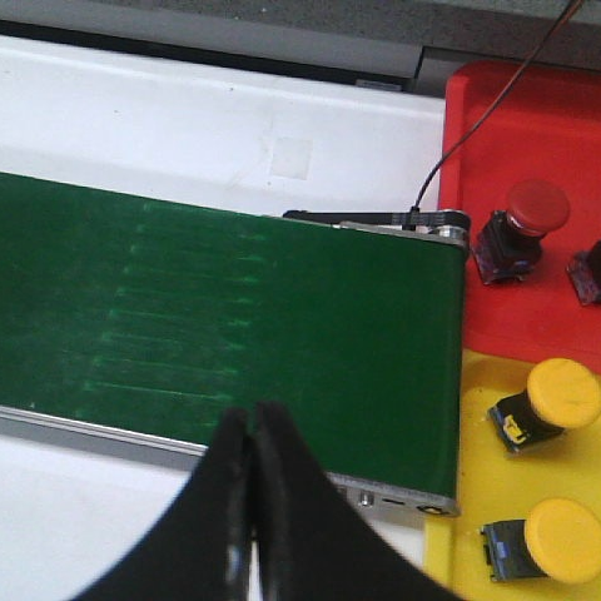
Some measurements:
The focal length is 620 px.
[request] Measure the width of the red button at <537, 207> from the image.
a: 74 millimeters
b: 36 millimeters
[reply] b: 36 millimeters
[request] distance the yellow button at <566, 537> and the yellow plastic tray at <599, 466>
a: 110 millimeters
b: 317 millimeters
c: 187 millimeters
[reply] a: 110 millimeters
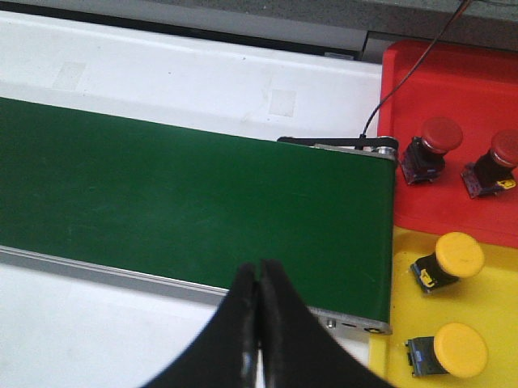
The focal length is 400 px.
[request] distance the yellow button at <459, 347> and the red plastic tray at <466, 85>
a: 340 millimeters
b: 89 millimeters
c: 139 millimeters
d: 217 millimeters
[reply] a: 340 millimeters
